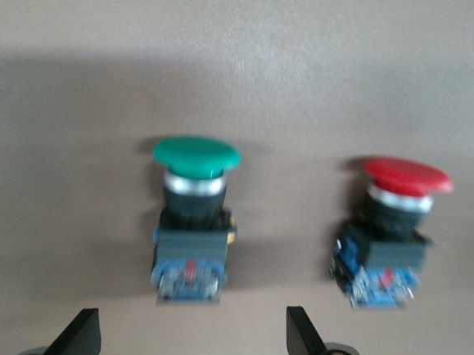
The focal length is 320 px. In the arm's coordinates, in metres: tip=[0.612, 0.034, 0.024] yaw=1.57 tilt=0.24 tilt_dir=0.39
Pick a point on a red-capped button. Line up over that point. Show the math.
Red-capped button: pixel (392, 230)
Spot straight below the gripper: (191, 290)
Offset right in the picture ≈ 0.100 m
Offset up in the picture ≈ 0.043 m
Picture right, in the arm's axes = (cos(yaw), sin(yaw)) = (cos(1.57), sin(1.57)) = (0.001, 1.000)
Picture up, in the arm's axes = (-sin(yaw), cos(yaw)) = (-1.000, 0.001)
Move = offset right * picture right + offset up * picture up = 0.100 * (0.001, 1.000) + 0.043 * (-1.000, 0.001) = (-0.043, 0.100) m
Target = tip + move = (0.612, 0.034) + (-0.043, 0.100) = (0.569, 0.134) m
Distance to move = sqrt((-0.043)^2 + 0.100^2) = 0.109 m
Lined up before the move (within 0.02 m)? 0.109 >= 0.02, so no
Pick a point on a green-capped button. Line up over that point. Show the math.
Green-capped button: pixel (193, 222)
Spot straight below the gripper: (191, 290)
Offset right in the picture ≈ 0.002 m
Offset up in the picture ≈ 0.053 m
Picture right, in the arm's axes = (cos(yaw), sin(yaw)) = (cos(1.57), sin(1.57)) = (0.001, 1.000)
Picture up, in the arm's axes = (-sin(yaw), cos(yaw)) = (-1.000, 0.001)
Move = offset right * picture right + offset up * picture up = 0.002 * (0.001, 1.000) + 0.053 * (-1.000, 0.001) = (-0.053, 0.002) m
Target = tip + move = (0.612, 0.034) + (-0.053, 0.002) = (0.559, 0.036) m
Distance to move = sqrt((-0.053)^2 + 0.002^2) = 0.053 m
Lined up before the move (within 0.02 m)? 0.053 >= 0.02, so no
